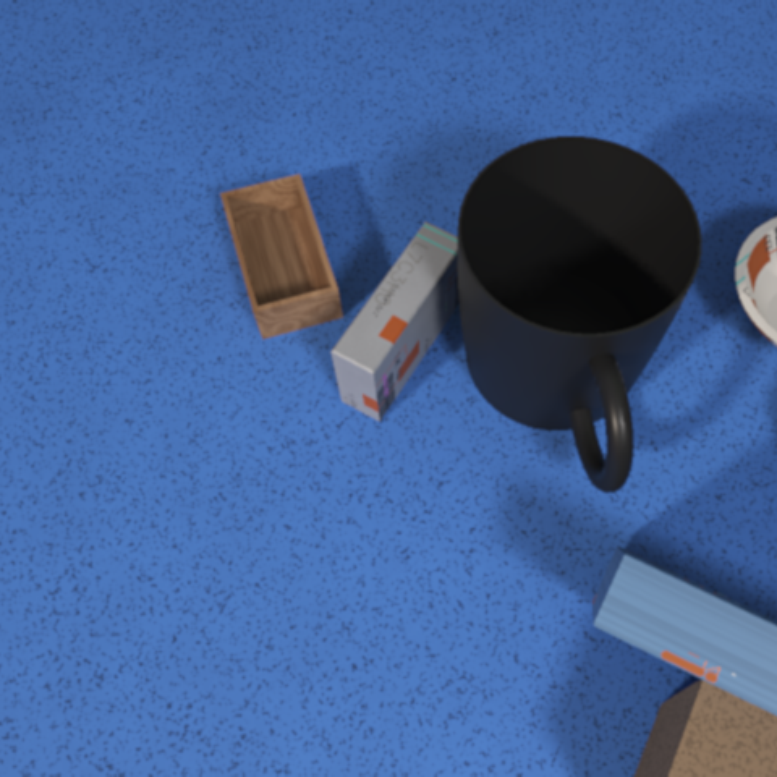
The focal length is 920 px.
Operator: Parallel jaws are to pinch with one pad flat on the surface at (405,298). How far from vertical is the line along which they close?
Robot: ~0 deg.
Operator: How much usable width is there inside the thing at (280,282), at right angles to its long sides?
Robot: ~3.4cm.
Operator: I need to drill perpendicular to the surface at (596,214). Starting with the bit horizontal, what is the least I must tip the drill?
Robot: ~3 deg.
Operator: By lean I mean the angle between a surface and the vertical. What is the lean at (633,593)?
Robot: ~69 deg.
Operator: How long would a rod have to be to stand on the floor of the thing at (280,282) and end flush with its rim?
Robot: ~2.2cm.
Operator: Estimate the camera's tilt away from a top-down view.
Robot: ~26 deg.
